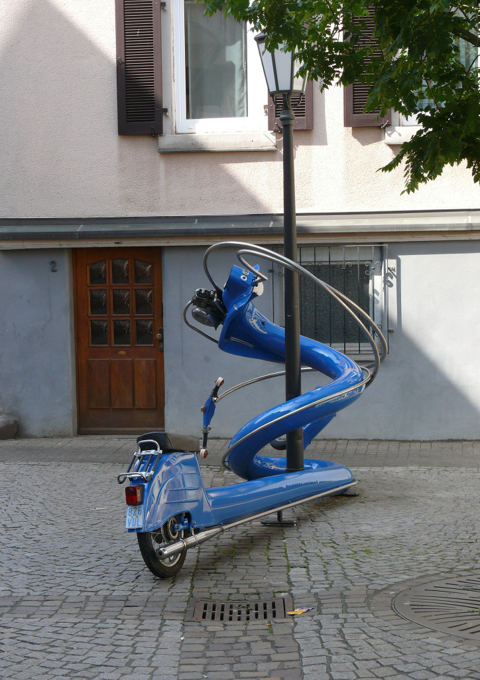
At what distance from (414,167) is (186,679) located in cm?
324

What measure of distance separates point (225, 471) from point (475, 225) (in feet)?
14.1

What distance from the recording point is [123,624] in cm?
435

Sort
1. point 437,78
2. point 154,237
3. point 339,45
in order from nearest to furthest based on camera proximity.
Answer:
point 437,78, point 339,45, point 154,237

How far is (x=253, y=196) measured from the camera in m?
9.87

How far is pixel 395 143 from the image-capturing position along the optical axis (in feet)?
31.6

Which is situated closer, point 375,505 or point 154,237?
point 375,505

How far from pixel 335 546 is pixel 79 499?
2.69m

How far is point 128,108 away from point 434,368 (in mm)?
5188

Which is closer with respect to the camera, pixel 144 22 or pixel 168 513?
pixel 168 513

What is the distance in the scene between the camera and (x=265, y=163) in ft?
32.3

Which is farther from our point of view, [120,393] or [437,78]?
[120,393]

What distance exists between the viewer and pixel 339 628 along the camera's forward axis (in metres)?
4.17

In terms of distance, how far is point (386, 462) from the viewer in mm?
8625

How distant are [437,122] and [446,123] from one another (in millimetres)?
58

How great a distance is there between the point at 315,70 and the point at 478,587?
383cm

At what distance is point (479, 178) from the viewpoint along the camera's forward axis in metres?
4.83

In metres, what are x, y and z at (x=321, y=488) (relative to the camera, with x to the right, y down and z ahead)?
(0.68, 1.25, 6.39)

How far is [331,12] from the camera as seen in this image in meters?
5.54

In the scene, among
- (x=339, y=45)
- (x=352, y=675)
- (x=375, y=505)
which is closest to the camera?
(x=352, y=675)

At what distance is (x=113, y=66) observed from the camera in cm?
995

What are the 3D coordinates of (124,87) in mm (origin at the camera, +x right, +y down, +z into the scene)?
(-1506, -3275, 9883)

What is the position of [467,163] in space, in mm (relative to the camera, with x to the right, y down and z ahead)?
(1476, -1141, 4922)
